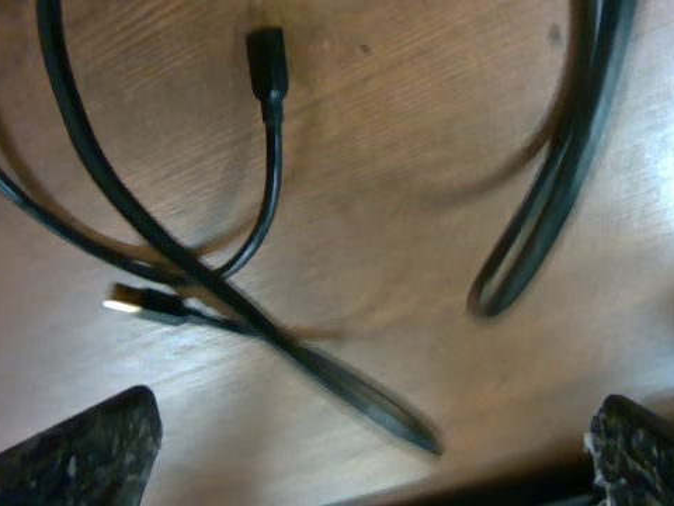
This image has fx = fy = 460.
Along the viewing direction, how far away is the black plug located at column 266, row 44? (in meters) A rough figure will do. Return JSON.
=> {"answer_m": 0.15}
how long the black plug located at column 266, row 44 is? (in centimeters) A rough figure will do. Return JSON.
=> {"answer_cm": 3}
